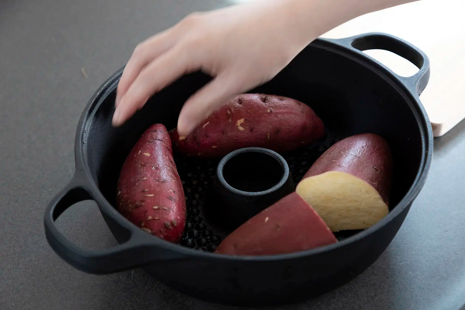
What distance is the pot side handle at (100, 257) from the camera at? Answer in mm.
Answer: about 400 millimeters
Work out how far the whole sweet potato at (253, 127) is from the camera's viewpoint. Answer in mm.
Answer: about 559 millimeters
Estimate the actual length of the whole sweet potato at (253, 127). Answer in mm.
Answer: about 120 millimeters
